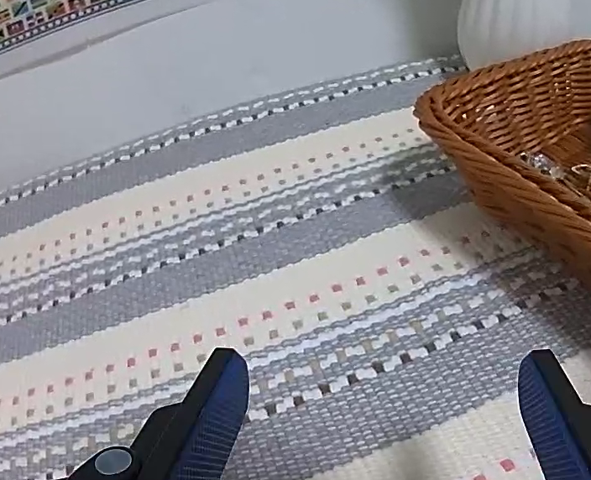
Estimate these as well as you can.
From where the picture was taken, the surface at (133,230) is about 34.2 centimeters away.
Between the surface at (285,385) and the surface at (145,340), the one closer to the camera is the surface at (285,385).
Relative to the camera, the surface at (535,52) sits at a depth of 30.1 centimeters.
The depth of the surface at (353,336) is 24.4 centimeters.
From the viewpoint of this photo, the surface at (251,354) is 24.8 centimeters away.
The estimated depth of the surface at (579,406) from the camera is 8.3 centimeters.
